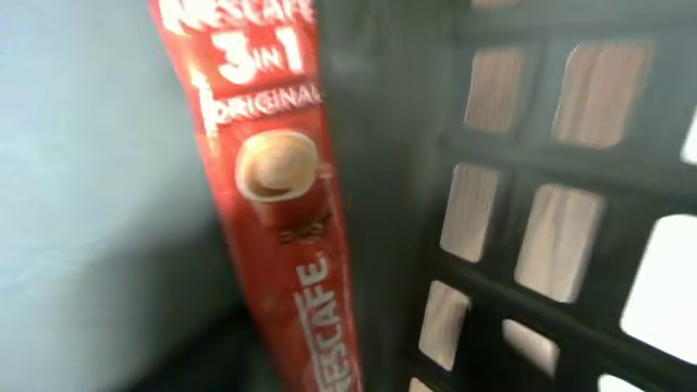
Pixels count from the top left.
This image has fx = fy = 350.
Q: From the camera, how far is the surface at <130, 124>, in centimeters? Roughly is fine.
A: Depth: 7 cm.
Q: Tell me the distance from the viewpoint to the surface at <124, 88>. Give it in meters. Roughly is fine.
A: Depth: 0.07 m.
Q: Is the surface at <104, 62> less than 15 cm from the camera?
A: yes
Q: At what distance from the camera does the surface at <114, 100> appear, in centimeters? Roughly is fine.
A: Approximately 7 cm.
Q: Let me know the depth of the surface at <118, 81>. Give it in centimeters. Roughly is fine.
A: Close to 7 cm.
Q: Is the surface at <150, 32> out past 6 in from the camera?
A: no
